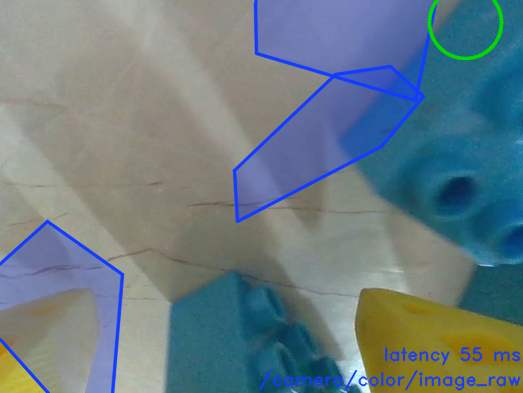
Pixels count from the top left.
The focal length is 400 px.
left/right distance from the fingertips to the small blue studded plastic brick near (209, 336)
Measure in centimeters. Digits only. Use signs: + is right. -0.4
